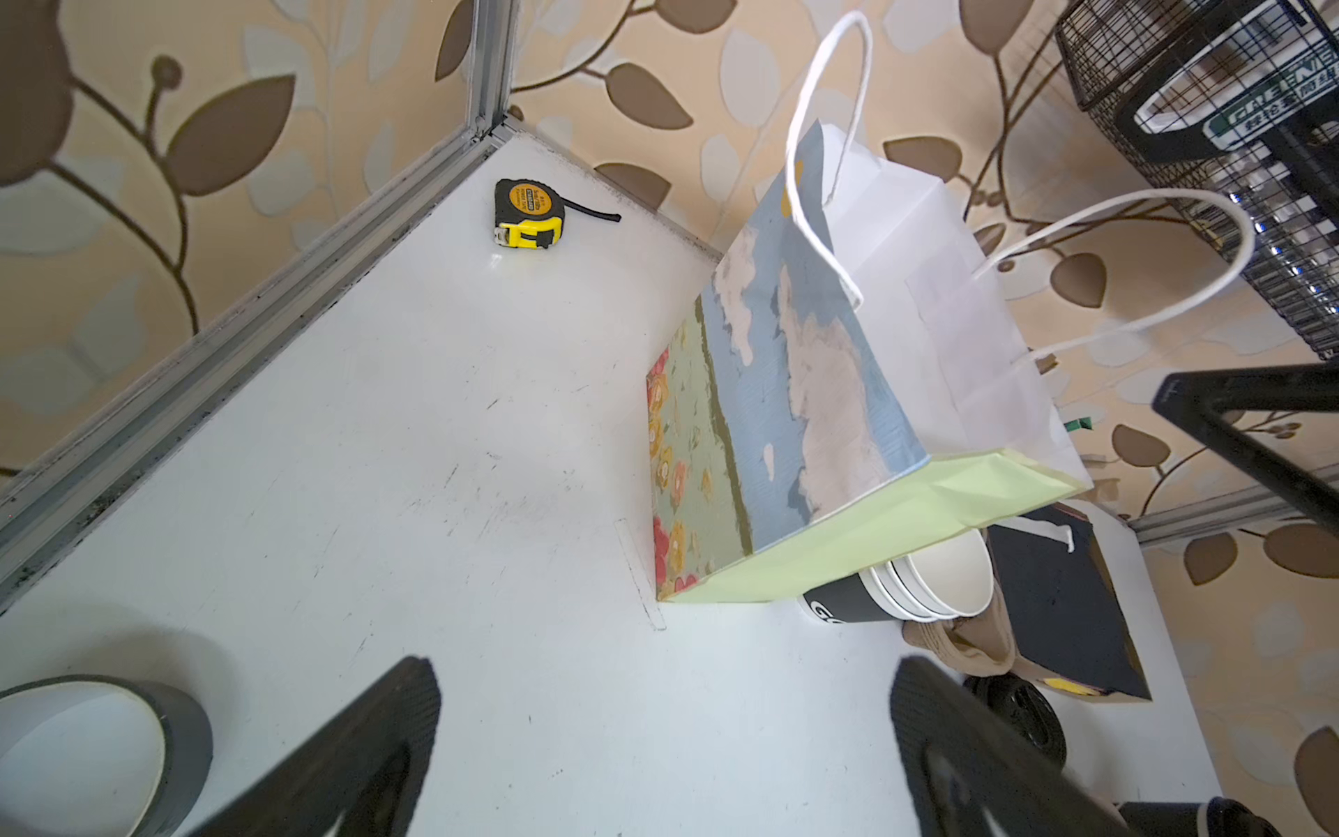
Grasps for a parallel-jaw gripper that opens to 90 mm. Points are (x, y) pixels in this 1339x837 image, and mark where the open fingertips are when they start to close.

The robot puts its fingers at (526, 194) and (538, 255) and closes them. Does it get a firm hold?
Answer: Yes

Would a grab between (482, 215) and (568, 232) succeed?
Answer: Yes

